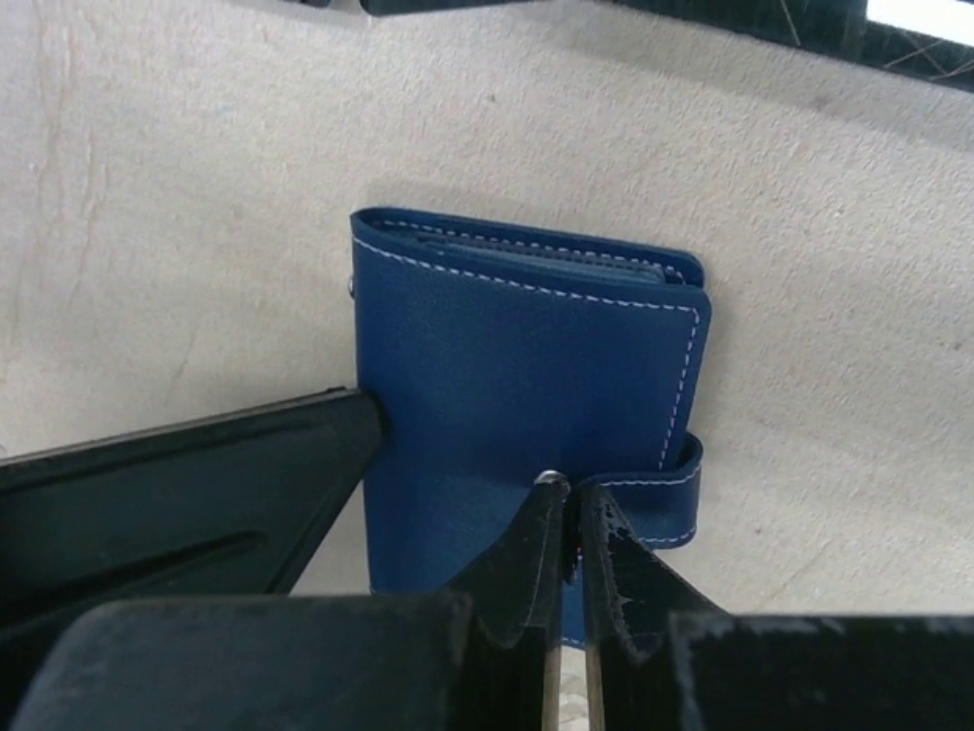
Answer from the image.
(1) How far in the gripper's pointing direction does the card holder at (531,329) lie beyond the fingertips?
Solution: 2.2 cm
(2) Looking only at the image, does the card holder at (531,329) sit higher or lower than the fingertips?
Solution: higher
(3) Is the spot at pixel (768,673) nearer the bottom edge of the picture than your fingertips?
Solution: yes
